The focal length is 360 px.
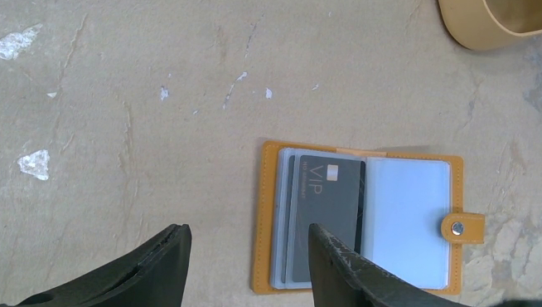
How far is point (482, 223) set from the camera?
256mm

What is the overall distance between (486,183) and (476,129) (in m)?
0.049

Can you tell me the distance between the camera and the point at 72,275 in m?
0.203

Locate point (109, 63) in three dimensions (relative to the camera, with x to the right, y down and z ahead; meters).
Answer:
(-0.099, -0.055, 0.220)

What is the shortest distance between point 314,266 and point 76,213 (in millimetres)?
153

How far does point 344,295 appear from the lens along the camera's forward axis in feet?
0.272

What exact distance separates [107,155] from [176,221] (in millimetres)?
58

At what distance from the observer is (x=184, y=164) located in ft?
0.753

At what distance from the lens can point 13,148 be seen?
0.199 metres

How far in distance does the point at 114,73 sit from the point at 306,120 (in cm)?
13.1

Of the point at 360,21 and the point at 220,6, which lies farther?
the point at 360,21

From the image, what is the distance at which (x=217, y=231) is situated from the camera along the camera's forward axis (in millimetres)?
233

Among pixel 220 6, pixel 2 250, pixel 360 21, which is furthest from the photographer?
pixel 360 21

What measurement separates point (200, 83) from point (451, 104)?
21.3cm

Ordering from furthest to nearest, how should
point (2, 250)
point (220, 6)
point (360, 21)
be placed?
point (360, 21), point (220, 6), point (2, 250)

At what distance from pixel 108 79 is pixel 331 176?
0.157 metres

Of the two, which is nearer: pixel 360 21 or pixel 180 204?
pixel 180 204

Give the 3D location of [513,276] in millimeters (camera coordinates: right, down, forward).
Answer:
(220, 112, 317)

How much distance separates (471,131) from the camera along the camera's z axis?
0.313 meters

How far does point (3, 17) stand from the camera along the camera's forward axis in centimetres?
20.4

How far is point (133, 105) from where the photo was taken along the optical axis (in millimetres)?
222

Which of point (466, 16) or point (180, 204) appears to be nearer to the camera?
point (180, 204)

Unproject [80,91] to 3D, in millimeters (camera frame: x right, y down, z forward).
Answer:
(-114, -37, 213)
